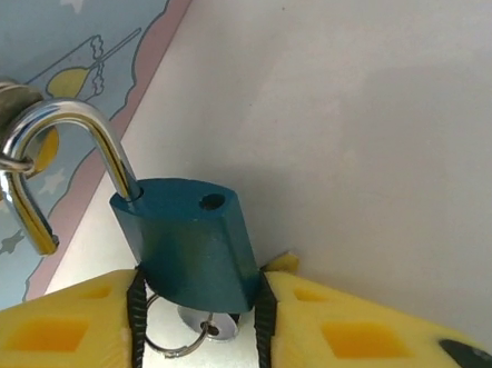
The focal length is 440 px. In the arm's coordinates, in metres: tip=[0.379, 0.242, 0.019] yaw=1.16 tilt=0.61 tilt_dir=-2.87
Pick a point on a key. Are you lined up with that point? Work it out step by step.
Key: pixel (205, 326)
Spot straight below the gripper: (203, 292)
Offset right in the image ≈ -0.001 m
Offset up in the image ≈ -0.008 m
Image right, in the arm's axes = (cos(yaw), sin(yaw)) = (cos(1.16), sin(1.16)) = (0.399, 0.917)
Image up, in the arm's axes = (-sin(yaw), cos(yaw)) = (-0.917, 0.399)
Move = offset right · image right + offset up · image up = -0.001 · (0.399, 0.917) + (-0.008) · (-0.917, 0.399) = (0.007, -0.004) m
Goal = tip + move = (0.379, 0.242) + (0.007, -0.004) = (0.386, 0.238) m
Length of the move = √(0.007² + (-0.004)²) = 0.008 m
Lined up (within 0.02 m)? 0.008 < 0.02, so yes
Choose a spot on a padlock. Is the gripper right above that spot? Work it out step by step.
Padlock: pixel (186, 242)
Spot straight below the gripper: (203, 292)
Offset right in the image ≈ 0.003 m
Offset up in the image ≈ 0.014 m
Image right, in the arm's axes = (cos(yaw), sin(yaw)) = (cos(1.16), sin(1.16)) = (0.399, 0.917)
Image up, in the arm's axes = (-sin(yaw), cos(yaw)) = (-0.917, 0.399)
Move = offset right · image right + offset up · image up = 0.003 · (0.399, 0.917) + 0.014 · (-0.917, 0.399) = (-0.012, 0.008) m
Goal = tip + move = (0.379, 0.242) + (-0.012, 0.008) = (0.367, 0.250) m
Length of the move = √((-0.012)² + 0.008²) = 0.014 m
Lined up (within 0.02 m)? 0.014 < 0.02, so yes
